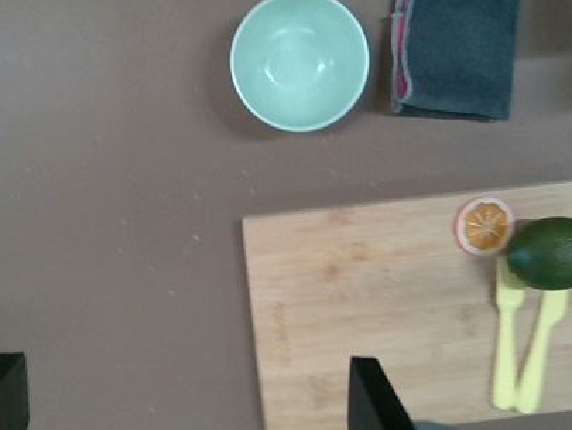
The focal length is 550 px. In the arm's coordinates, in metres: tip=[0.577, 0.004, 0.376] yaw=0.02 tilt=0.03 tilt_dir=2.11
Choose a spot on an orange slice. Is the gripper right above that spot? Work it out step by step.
Orange slice: at (485, 221)
Spot straight below the gripper: (220, 195)
Offset right in the image ≈ 0.257 m
Offset up in the image ≈ -0.027 m
Image right, in the arm's axes = (cos(yaw), sin(yaw)) = (cos(0.02), sin(0.02)) = (1.000, 0.020)
Image up, in the arm's axes = (-sin(yaw), cos(yaw)) = (-0.020, 1.000)
Move = offset right * image right + offset up * image up = 0.257 * (1.000, 0.020) + (-0.027) * (-0.020, 1.000) = (0.258, -0.022) m
New position = tip + move = (0.577, 0.004) + (0.258, -0.022) = (0.835, -0.018) m
Distance to move = sqrt(0.258^2 + (-0.022)^2) = 0.259 m
Lined up (within 0.02 m)? 0.259 >= 0.02, so no
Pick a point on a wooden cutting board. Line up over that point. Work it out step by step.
Wooden cutting board: at (372, 280)
Spot straight below the gripper: (220, 195)
Offset right in the image ≈ 0.148 m
Offset up in the image ≈ -0.086 m
Image right, in the arm's axes = (cos(yaw), sin(yaw)) = (cos(0.02), sin(0.02)) = (1.000, 0.020)
Image up, in the arm's axes = (-sin(yaw), cos(yaw)) = (-0.020, 1.000)
Move = offset right * image right + offset up * image up = 0.148 * (1.000, 0.020) + (-0.086) * (-0.020, 1.000) = (0.150, -0.083) m
New position = tip + move = (0.577, 0.004) + (0.150, -0.083) = (0.727, -0.079) m
Distance to move = sqrt(0.150^2 + (-0.083)^2) = 0.171 m
Lined up to begin with (within 0.02 m)? 0.171 >= 0.02, so no
